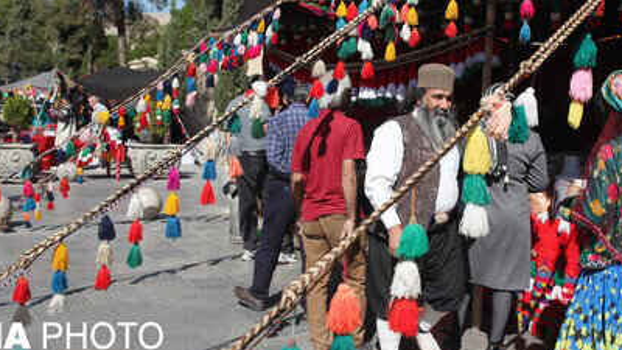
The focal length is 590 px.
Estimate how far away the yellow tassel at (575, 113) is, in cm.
303.7
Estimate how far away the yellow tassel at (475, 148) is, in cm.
247.9
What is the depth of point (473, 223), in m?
2.742
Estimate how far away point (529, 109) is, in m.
3.523
